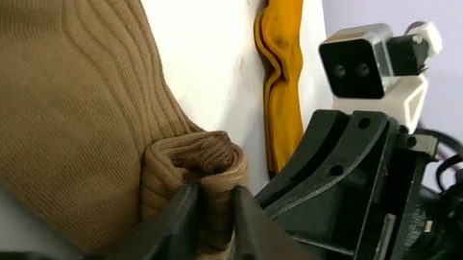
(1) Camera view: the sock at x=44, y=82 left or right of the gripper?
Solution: The answer is left.
